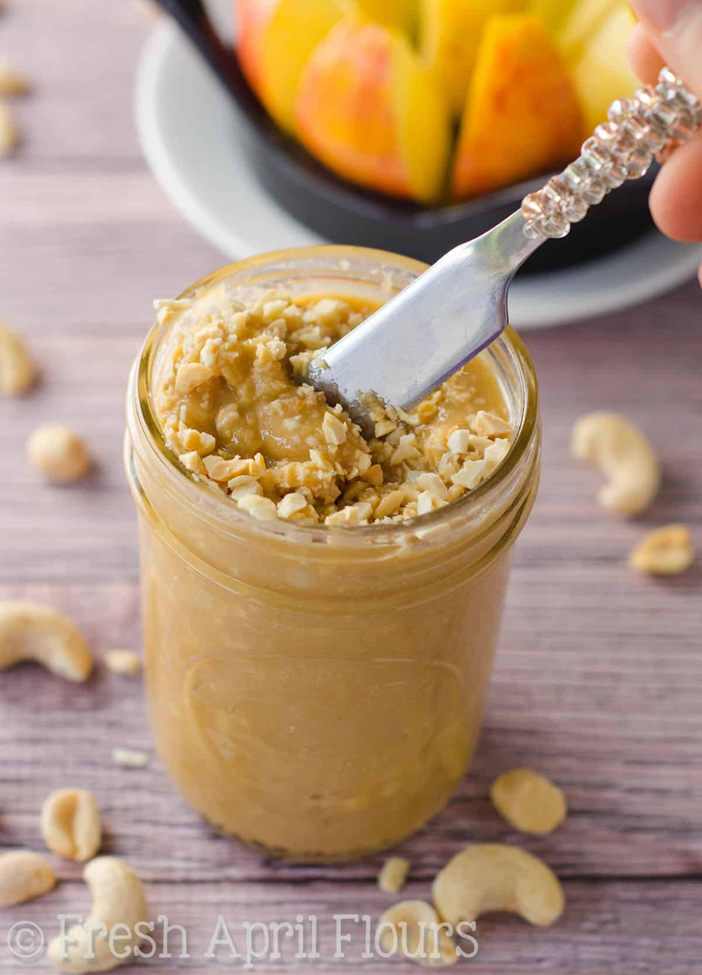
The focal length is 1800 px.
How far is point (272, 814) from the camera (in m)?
0.351
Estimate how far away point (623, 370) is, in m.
0.453
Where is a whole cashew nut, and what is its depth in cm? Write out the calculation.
Pixel: (497, 885)
Endpoints: (434, 881), (561, 889)
Apparent span = √((561 - 434)² + (889 - 881)²) = 127 px
Real span ≈ 2.5 cm
Depth = focal length · real span / apparent span = 1800 · 2.5 / 127 = 35.4 cm
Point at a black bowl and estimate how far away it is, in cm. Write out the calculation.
Pixel: (412, 219)
Endpoints: (254, 170), (629, 243)
Apparent span = √((629 - 254)² + (243 - 170)²) = 382 px
Real span ≈ 9.6 cm
Depth = focal length · real span / apparent span = 1800 · 9.6 / 382 = 45.2 cm
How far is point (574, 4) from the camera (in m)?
0.471
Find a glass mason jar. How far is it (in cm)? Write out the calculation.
Pixel: (321, 617)
Endpoints: (306, 856), (340, 247)
Apparent span = √((340 - 306)² + (856 - 247)²) = 610 px
Real span ≈ 11.1 cm
Depth = focal length · real span / apparent span = 1800 · 11.1 / 610 = 32.8 cm
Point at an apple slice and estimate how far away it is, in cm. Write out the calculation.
Pixel: (516, 108)
Endpoints: (496, 188), (535, 19)
Apparent span = √((535 - 496)² + (188 - 19)²) = 173 px
Real span ≈ 4.2 cm
Depth = focal length · real span / apparent span = 1800 · 4.2 / 173 = 43.7 cm
